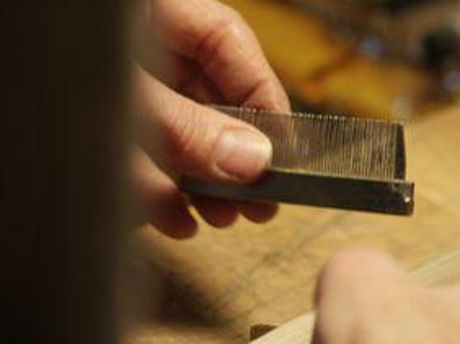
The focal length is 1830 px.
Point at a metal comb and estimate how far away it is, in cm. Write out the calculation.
Location: (323, 163)
Edge pixels: (183, 176), (405, 167)
Size in the image = sqrt((405 - 183)^2 + (176 - 167)^2) = 222 px
Physical size ≈ 7.5 cm
Depth = focal length * physical size / size in the image = 1830 * 7.5 / 222 = 61.8 cm
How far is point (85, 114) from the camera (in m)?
0.366
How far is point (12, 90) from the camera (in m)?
0.358
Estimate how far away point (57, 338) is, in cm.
37.7
